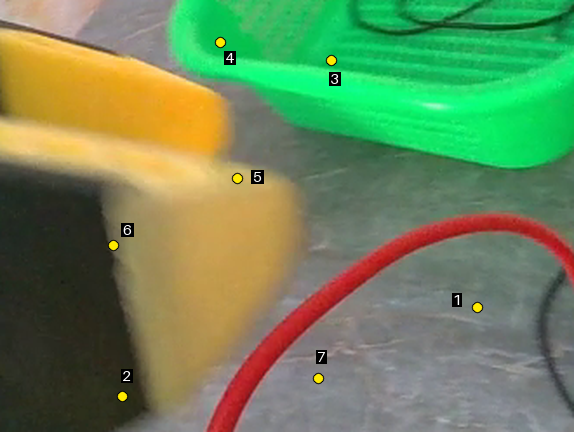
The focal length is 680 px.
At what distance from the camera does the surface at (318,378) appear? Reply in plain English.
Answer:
About 35.5 cm.
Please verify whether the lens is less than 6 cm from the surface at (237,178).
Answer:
nope
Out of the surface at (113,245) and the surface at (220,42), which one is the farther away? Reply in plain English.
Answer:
The surface at (220,42) is further.
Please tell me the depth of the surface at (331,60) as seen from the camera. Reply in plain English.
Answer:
Estimated at 47.8 cm.
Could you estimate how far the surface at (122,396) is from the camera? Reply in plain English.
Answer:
9.3 cm, roughly.
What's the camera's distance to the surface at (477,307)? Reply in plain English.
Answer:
34.2 cm or so.
